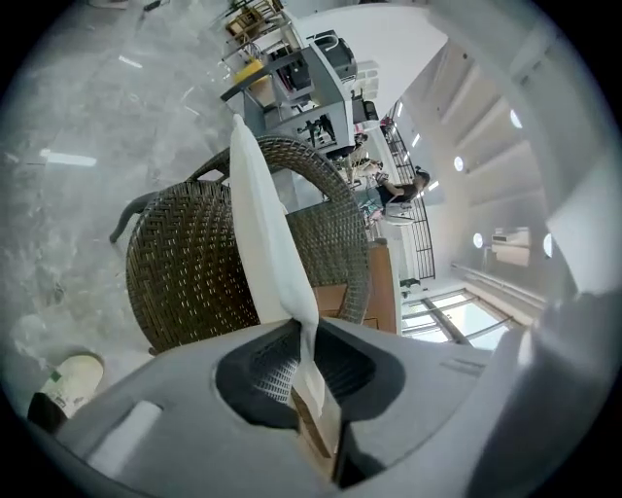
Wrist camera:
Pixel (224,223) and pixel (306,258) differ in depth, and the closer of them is pixel (224,223).
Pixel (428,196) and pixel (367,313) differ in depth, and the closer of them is pixel (367,313).
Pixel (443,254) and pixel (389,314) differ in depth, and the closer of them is pixel (389,314).
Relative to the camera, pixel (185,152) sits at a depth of 535mm.
